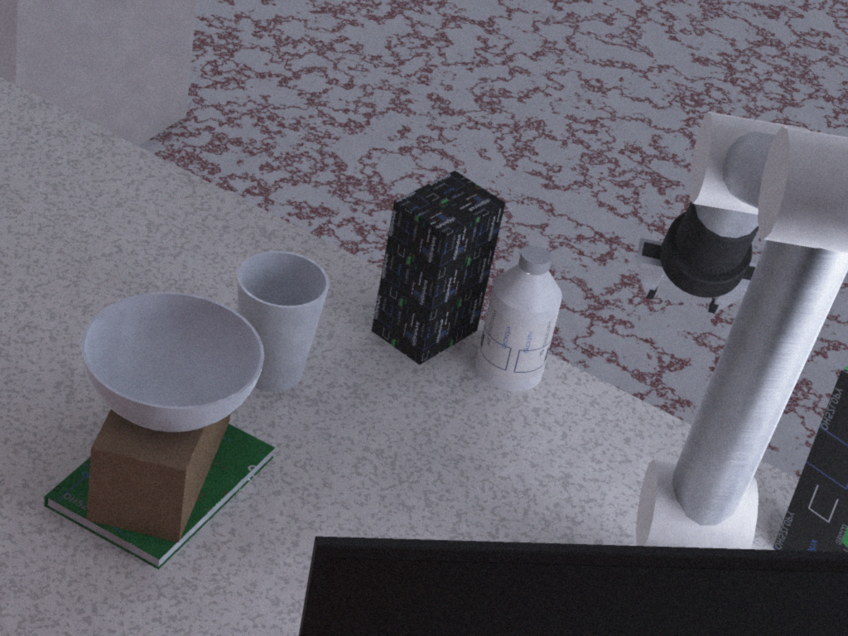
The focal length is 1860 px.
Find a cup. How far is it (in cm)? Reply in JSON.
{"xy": [281, 322], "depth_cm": 172.5}
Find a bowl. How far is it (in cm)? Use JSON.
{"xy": [171, 359], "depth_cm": 164.1}
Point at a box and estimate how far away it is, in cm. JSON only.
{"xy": [436, 266], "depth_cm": 178.3}
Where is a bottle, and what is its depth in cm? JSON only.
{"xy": [519, 323], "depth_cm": 179.6}
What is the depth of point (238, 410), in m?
1.76
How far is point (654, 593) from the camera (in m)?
1.04
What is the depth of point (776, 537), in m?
1.74
